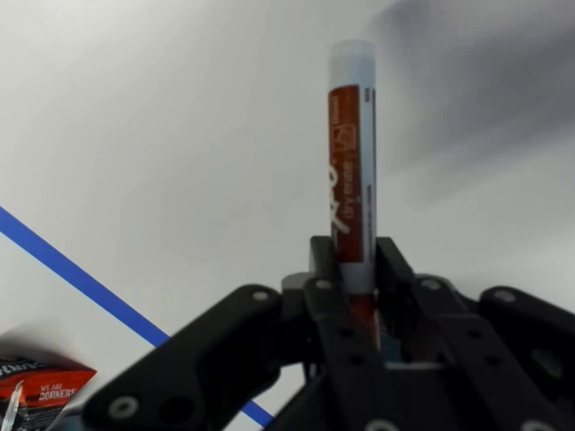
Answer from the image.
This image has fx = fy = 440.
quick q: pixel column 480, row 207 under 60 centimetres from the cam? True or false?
True.

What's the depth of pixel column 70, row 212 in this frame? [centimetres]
30.4 centimetres.

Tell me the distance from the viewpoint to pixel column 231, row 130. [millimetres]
250 millimetres.

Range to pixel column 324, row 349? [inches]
3.6 inches.

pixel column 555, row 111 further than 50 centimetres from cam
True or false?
False.

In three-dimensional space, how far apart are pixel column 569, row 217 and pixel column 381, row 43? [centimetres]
15.2 centimetres.

